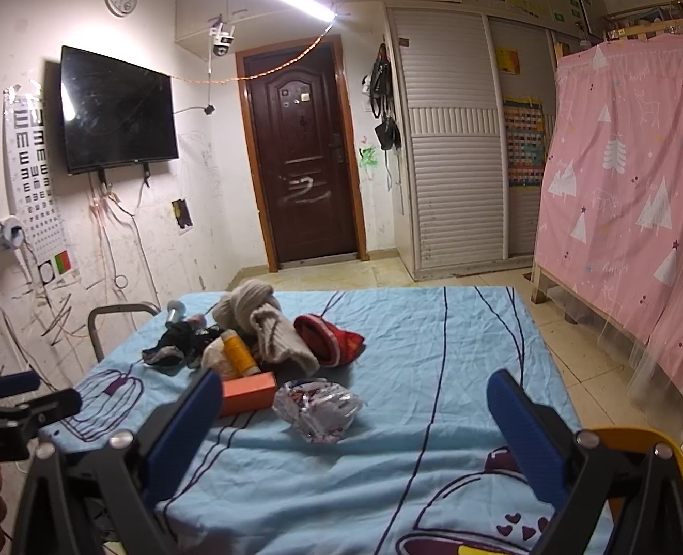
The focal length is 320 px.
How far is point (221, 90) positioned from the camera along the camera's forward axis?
89.13 inches

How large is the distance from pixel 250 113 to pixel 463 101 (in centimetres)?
171.1

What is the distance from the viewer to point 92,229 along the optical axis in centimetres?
100.6

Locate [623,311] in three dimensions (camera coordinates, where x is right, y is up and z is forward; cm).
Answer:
(119.8, -13.7, 95.3)

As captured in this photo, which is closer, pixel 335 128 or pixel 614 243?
pixel 614 243

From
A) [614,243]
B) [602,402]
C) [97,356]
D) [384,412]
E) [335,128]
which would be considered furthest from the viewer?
[335,128]

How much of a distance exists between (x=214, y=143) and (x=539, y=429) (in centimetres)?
289.1

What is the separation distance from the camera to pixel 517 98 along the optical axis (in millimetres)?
1818

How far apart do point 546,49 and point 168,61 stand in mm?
2798

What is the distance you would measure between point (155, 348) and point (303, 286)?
2131 millimetres

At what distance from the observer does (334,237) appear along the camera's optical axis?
2862mm

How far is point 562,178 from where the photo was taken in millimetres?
1342

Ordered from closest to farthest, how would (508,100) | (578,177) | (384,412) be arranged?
(384,412) → (578,177) → (508,100)

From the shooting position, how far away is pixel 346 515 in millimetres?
162

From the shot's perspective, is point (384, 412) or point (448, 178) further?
point (448, 178)

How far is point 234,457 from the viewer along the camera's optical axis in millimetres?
216

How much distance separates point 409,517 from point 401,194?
2.242m

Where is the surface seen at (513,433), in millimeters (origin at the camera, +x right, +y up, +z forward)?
(54, -50, 82)

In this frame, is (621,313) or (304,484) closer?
(304,484)

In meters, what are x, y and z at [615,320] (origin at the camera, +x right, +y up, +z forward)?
(1.194, -0.177, 0.997)

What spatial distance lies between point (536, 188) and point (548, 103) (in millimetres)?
732

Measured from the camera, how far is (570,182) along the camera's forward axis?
1.288 meters

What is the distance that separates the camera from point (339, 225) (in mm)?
2822
